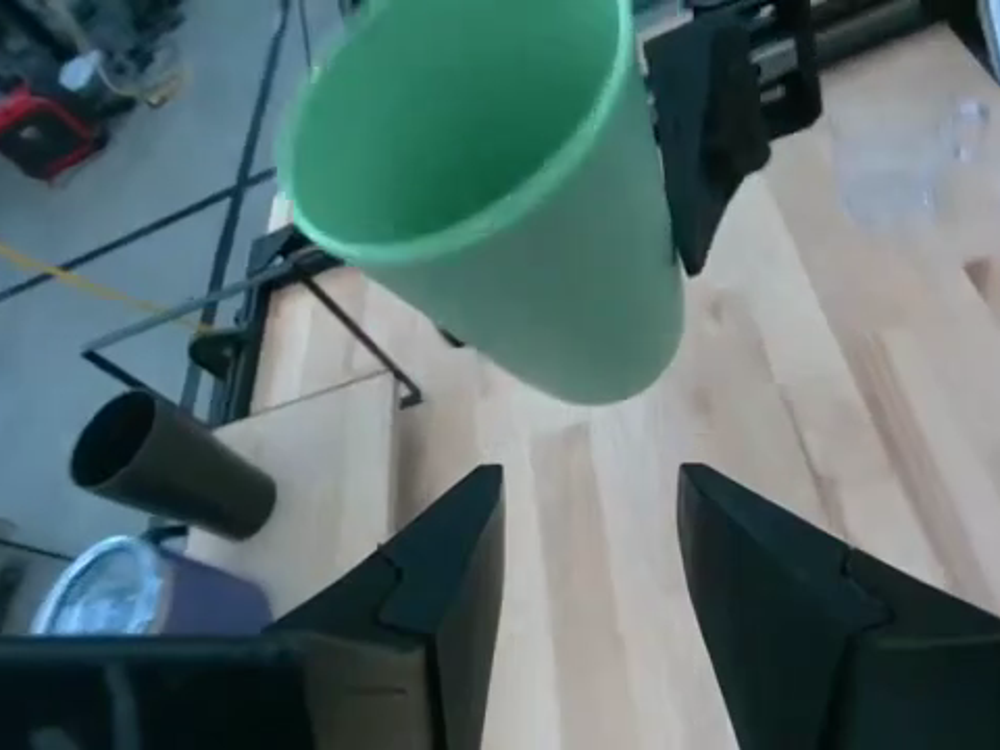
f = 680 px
Q: What width must the gripper clear to close on the black mug?
A: about 7.0 cm
Q: So how far away from us is the black mug in this picture?
A: about 43.8 cm
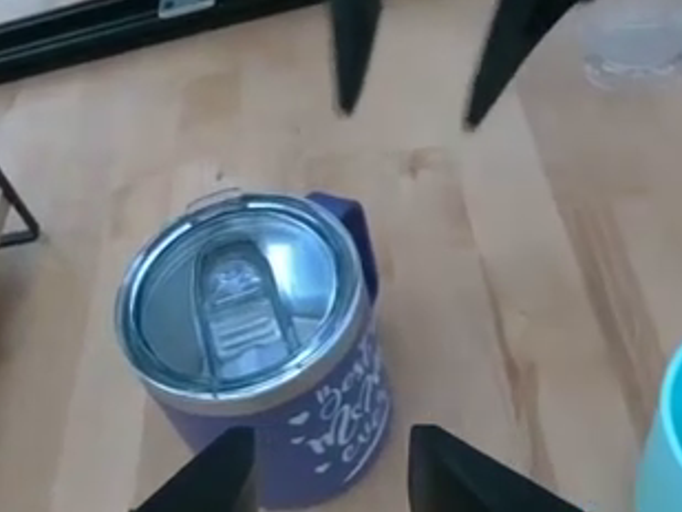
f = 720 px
Q: What width must the gripper clear to close on the silvery lid?
A: about 9.7 cm
Q: So how far away from us is the silvery lid in this picture?
A: about 28.1 cm
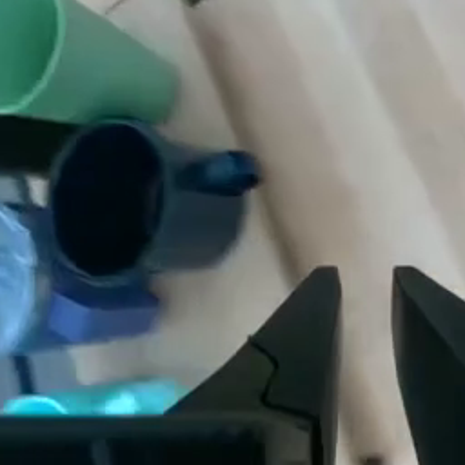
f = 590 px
Q: What width must the gripper clear to close on the black handled mug at x=149, y=191?
A: about 8.1 cm
Q: So how far away from us is the black handled mug at x=149, y=191 in this picture?
A: about 38.2 cm
